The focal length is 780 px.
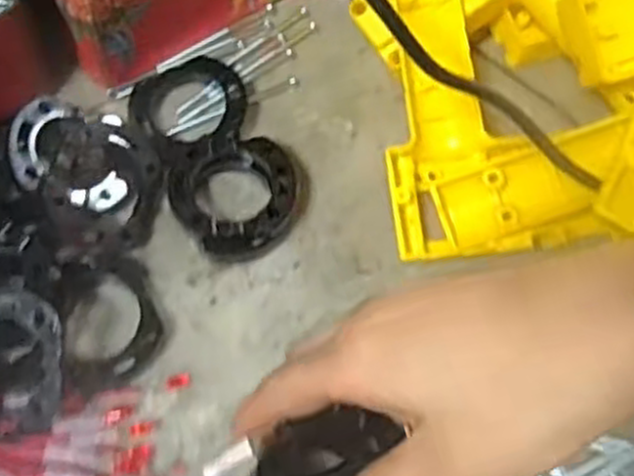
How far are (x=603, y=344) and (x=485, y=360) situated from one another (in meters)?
0.030

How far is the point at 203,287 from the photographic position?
0.352m

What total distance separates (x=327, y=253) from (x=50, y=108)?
0.144 metres

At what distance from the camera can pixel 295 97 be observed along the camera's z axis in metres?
0.396

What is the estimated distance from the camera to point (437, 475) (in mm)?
234

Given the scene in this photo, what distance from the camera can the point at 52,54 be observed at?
38.0cm

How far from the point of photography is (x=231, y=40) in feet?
1.325

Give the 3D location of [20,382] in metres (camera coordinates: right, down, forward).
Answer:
(-0.125, 0.060, 0.324)

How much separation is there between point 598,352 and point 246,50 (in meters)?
0.256

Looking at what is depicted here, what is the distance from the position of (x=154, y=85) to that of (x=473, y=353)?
0.232 meters

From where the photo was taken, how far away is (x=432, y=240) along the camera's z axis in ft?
1.187

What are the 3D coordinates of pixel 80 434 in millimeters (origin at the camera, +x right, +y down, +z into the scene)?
(-94, 77, 309)

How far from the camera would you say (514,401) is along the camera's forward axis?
218mm

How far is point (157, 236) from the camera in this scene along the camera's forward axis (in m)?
0.358

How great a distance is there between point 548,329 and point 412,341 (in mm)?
38

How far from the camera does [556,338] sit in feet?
0.709

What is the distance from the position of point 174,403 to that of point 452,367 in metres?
0.146

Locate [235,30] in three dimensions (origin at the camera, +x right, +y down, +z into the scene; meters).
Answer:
(-0.044, -0.111, 0.408)
